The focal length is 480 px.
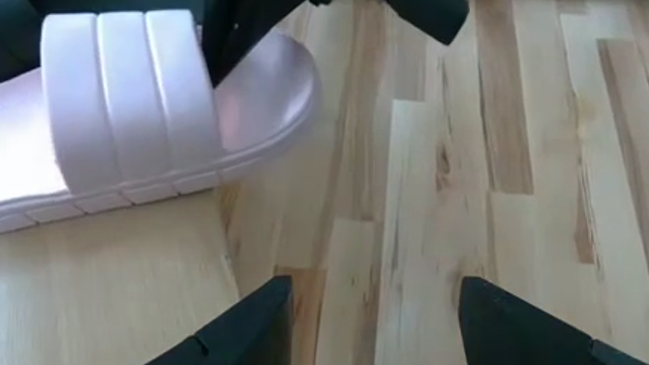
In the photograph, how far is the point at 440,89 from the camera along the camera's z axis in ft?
1.659

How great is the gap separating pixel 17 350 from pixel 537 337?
235 mm

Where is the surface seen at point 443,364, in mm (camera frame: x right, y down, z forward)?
(90, 137, 351)

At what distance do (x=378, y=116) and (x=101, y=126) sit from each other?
1.027 feet

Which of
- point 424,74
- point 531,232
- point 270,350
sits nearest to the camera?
point 270,350

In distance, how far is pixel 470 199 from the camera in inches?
16.91

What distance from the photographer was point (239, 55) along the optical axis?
0.267 metres

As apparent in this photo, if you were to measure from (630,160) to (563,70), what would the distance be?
0.414 ft

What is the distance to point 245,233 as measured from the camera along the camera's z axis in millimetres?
419

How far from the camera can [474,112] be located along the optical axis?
0.487 meters

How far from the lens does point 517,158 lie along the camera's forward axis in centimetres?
45.3

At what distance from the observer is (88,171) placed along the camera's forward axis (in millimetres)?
224

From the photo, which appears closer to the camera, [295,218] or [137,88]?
[137,88]

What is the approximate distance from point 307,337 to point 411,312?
3.32 inches

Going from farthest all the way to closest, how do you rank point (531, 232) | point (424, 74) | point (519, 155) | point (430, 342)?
point (424, 74) → point (519, 155) → point (531, 232) → point (430, 342)

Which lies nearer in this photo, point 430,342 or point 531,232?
point 430,342

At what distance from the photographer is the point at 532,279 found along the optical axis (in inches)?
15.14

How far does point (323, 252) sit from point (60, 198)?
219 millimetres

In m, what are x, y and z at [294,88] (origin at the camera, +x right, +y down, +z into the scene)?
(-0.016, -0.050, 0.263)

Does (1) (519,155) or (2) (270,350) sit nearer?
(2) (270,350)

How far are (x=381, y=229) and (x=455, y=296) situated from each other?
0.084 m

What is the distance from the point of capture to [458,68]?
522 millimetres

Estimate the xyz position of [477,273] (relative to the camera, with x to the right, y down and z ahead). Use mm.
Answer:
(127, 76, 389)
